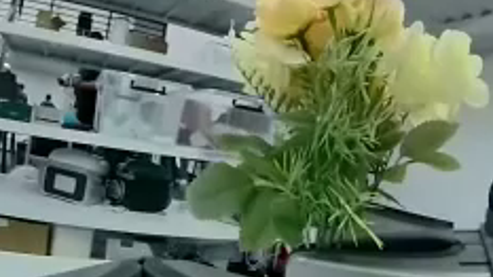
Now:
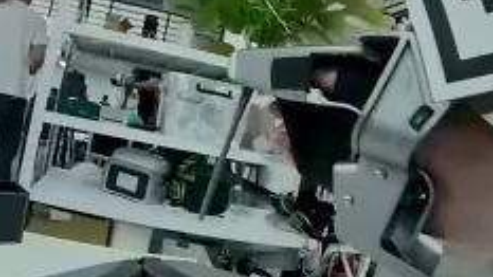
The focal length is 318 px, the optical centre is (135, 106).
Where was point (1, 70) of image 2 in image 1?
out of view
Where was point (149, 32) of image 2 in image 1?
[83, 30]
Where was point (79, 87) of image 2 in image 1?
[10, 88]
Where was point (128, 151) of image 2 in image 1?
[66, 152]
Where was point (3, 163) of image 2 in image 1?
out of view
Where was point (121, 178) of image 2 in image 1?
[59, 180]
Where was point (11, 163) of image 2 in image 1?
out of view
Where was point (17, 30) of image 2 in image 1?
out of view
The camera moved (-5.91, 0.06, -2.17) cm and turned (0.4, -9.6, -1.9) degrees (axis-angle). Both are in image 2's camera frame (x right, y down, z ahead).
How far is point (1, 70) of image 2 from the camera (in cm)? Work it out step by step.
Match in image 1: out of view, so can't triangulate
Depth ≈ 179.5 cm
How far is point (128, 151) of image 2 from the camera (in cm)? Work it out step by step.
Match in image 1: (66, 152)
Lens distortion: small
Without the rotation = (66, 152) rotated by (-0.4, 9.6, 1.9) degrees = (119, 152)
Disparity in x = 119 − 128 = -9 px, too small to triangulate
Depth ≈ 165.5 cm
